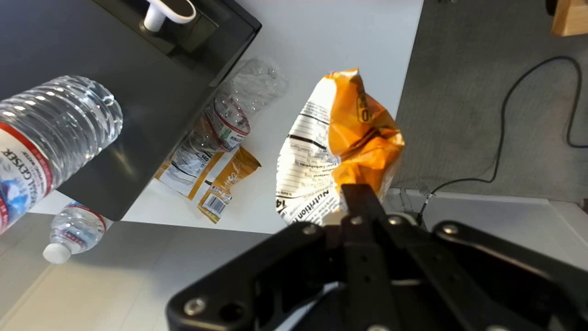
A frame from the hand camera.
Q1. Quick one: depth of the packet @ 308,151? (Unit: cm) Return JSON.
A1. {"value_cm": 18}

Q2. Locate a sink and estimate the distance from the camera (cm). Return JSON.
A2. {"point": null, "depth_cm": null}

